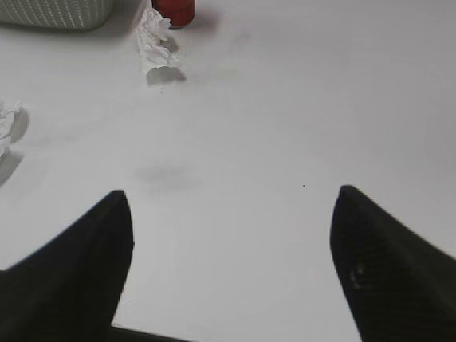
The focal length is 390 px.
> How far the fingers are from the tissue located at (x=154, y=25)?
39.0 cm
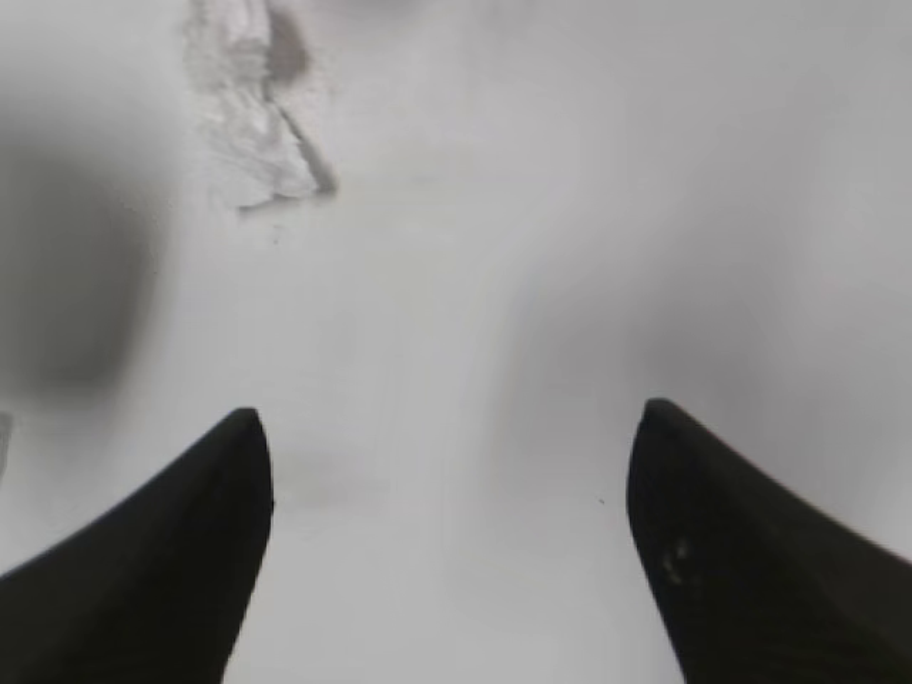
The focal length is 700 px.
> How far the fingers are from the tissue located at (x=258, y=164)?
19.7 cm
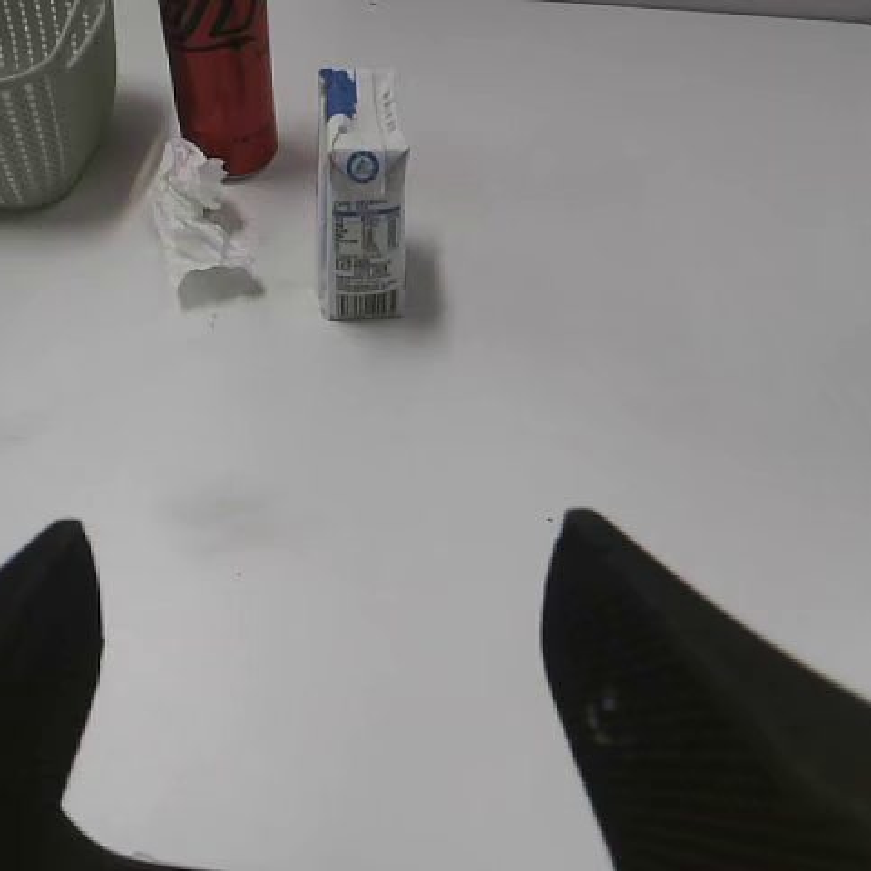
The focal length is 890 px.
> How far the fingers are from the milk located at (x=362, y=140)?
29.7 cm
